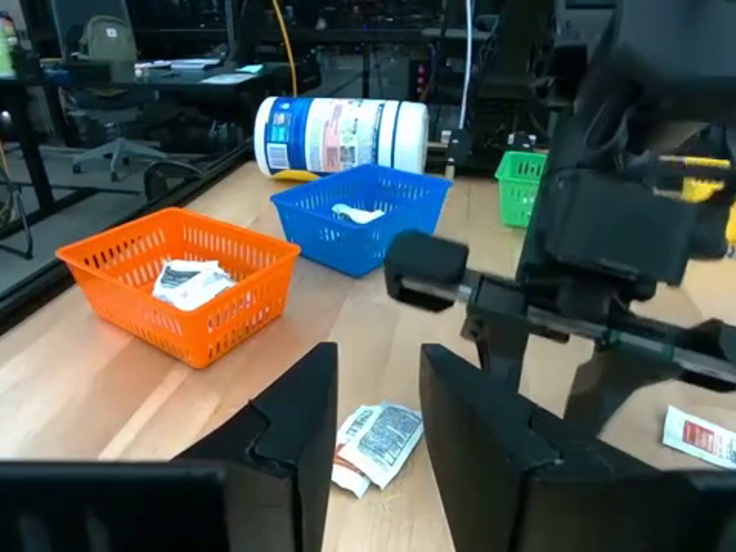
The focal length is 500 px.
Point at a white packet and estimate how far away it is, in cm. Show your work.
Pixel: (377, 451)
Endpoints: (366, 422), (406, 458)
Size in the image = √((406 - 366)² + (458 - 422)²) = 54 px
True size ≈ 3.0 cm
Depth = focal length × true size / size in the image = 500 × 3.0 / 54 = 27.8 cm
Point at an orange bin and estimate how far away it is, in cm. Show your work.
Pixel: (114, 261)
Endpoints: (63, 248), (276, 316)
Size in the image = √((276 - 63)² + (316 - 248)²) = 224 px
True size ≈ 17.1 cm
Depth = focal length × true size / size in the image = 500 × 17.1 / 224 = 38.2 cm
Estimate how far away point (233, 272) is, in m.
0.42
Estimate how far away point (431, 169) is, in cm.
73.5
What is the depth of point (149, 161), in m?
3.08
